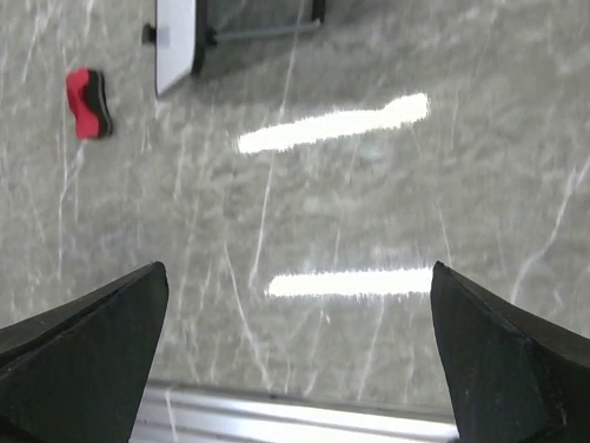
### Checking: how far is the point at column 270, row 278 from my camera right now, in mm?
428

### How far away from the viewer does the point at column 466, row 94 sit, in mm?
321

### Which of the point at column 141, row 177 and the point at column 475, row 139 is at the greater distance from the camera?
point at column 141, row 177

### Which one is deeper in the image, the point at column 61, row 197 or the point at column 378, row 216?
point at column 61, row 197

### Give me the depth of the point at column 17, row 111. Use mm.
584

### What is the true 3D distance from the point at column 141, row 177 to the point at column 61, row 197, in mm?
141

